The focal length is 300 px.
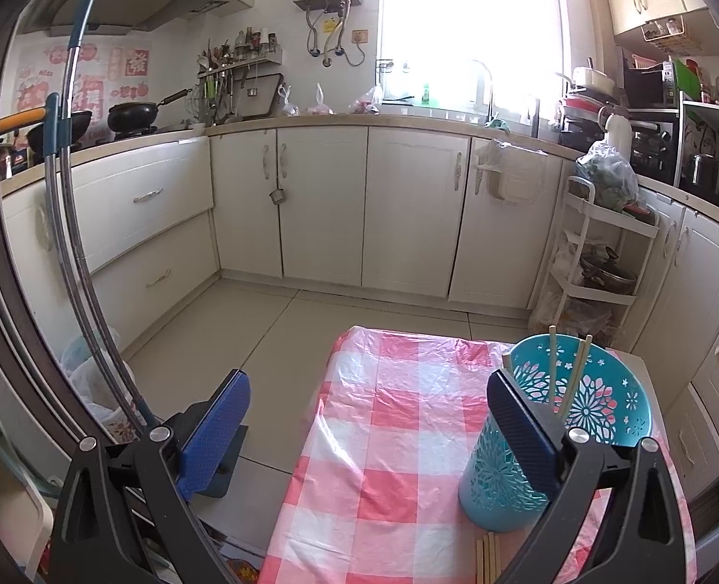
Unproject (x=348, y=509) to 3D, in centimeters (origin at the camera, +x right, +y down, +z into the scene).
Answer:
(-1.1, 19.9, 21.8)

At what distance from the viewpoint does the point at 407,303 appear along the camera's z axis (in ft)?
4.199

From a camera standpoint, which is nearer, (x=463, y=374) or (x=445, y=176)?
(x=463, y=374)

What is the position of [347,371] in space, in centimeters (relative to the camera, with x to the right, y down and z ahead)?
(-1.6, 10.3, 37.4)

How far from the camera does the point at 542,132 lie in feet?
4.036

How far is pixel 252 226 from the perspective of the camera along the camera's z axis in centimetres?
123.8

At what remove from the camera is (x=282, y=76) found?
130.3cm

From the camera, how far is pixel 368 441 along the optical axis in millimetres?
287

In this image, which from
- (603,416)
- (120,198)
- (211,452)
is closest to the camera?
(211,452)

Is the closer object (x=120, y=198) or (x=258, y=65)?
(x=120, y=198)

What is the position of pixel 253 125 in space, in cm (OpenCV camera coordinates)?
(-43.5, -67.7, 101.2)

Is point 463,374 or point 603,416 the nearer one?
point 603,416

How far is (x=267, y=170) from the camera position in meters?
1.094

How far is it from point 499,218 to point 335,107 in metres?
1.029

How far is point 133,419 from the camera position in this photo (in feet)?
1.267

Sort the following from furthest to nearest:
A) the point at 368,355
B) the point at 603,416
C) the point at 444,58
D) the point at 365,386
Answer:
the point at 444,58
the point at 368,355
the point at 365,386
the point at 603,416

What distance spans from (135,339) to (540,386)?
1236mm

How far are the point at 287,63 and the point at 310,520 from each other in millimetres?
1880

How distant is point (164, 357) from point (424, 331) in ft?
3.364

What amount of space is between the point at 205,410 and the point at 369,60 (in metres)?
1.702

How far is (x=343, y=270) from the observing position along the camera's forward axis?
126.3cm

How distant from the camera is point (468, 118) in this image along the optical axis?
131.1cm

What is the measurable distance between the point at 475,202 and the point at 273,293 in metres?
0.965
